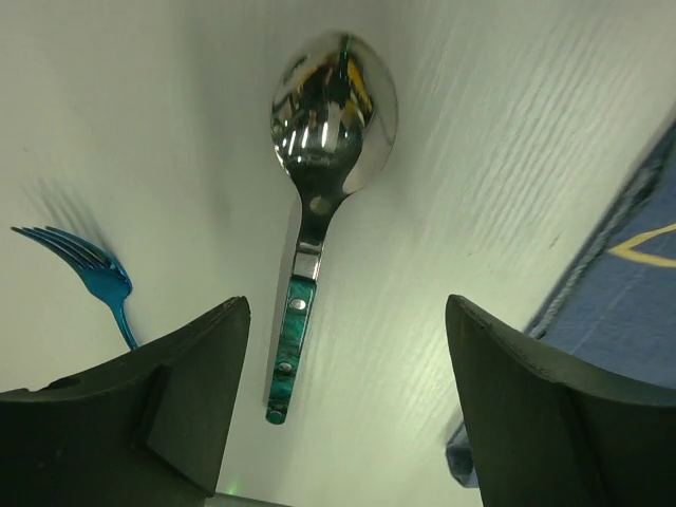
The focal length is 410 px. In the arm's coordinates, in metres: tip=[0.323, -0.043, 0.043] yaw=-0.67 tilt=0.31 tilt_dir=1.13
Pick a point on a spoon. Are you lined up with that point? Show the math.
Spoon: pixel (316, 200)
Spot straight below the gripper: (352, 256)
Error right in the picture ≈ -0.012 m
Error up in the picture ≈ 0.033 m
Picture right, in the arm's axes = (cos(yaw), sin(yaw)) = (cos(-0.67), sin(-0.67)) = (0.784, -0.621)
Picture up, in the arm's axes = (-sin(yaw), cos(yaw)) = (0.621, 0.784)
Move = error right × picture right + error up × picture up = -0.012 × (0.784, -0.621) + 0.033 × (0.621, 0.784) = (0.011, 0.033) m
Goal = tip + move = (0.323, -0.043) + (0.011, 0.033) = (0.334, -0.010) m
Distance to move = √(0.011² + 0.033²) = 0.035 m
Lined up (within 0.02 m)? 0.035 ≥ 0.02, so no
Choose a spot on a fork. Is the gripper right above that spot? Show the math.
Fork: pixel (90, 277)
Spot straight below the gripper: (352, 256)
Error right in the picture ≈ -0.127 m
Error up in the picture ≈ -0.019 m
Picture right, in the arm's axes = (cos(yaw), sin(yaw)) = (cos(-0.67), sin(-0.67)) = (0.784, -0.621)
Picture up, in the arm's axes = (-sin(yaw), cos(yaw)) = (0.621, 0.784)
Move = error right × picture right + error up × picture up = -0.127 × (0.784, -0.621) + (-0.019) × (0.621, 0.784) = (-0.111, 0.064) m
Goal = tip + move = (0.323, -0.043) + (-0.111, 0.064) = (0.212, 0.021) m
Distance to move = √((-0.111)² + 0.064²) = 0.128 m
Lined up (within 0.02 m)? 0.128 ≥ 0.02, so no
